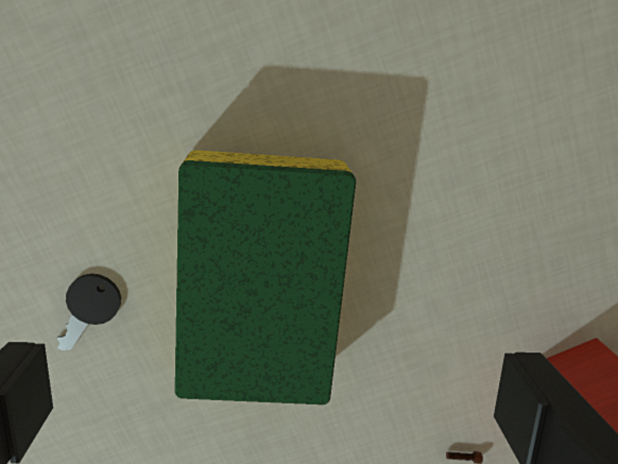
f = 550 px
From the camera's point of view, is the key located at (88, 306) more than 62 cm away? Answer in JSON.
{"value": false}
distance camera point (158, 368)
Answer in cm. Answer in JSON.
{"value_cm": 27.8}
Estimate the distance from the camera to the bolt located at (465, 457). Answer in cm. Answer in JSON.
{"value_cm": 30.4}
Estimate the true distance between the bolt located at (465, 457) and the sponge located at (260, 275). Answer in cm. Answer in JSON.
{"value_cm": 16.3}
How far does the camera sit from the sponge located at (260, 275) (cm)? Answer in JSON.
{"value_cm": 23.4}
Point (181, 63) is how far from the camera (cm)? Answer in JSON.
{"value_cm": 23.2}
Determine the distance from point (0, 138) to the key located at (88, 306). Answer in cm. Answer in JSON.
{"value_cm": 8.6}
